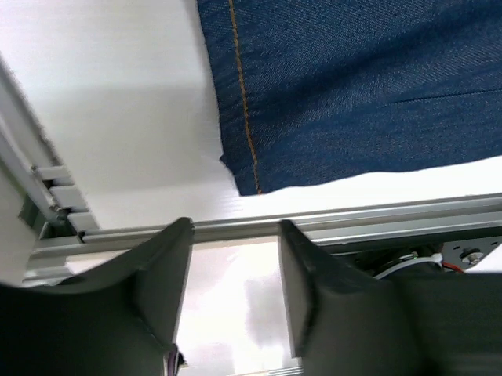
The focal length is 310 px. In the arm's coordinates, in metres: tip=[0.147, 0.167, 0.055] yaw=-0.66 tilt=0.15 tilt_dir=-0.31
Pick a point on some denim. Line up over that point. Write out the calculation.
Denim: pixel (337, 89)
Where the gripper would land: (226, 166)
Offset right in the picture ≈ 0.054 m
Offset up in the picture ≈ 0.047 m
Picture right, in the arm's axes = (cos(yaw), sin(yaw)) = (cos(-0.66), sin(-0.66)) = (0.790, -0.613)
Picture up, in the arm's axes = (-sin(yaw), cos(yaw)) = (0.613, 0.790)
Move = offset right × picture right + offset up × picture up = 0.054 × (0.790, -0.613) + 0.047 × (0.613, 0.790) = (0.071, 0.004) m
Goal = tip + move = (0.147, 0.167) + (0.071, 0.004) = (0.218, 0.171) m
Length of the move = √(0.071² + 0.004²) = 0.071 m
Lined up already (within 0.02 m)? 0.071 ≥ 0.02, so no
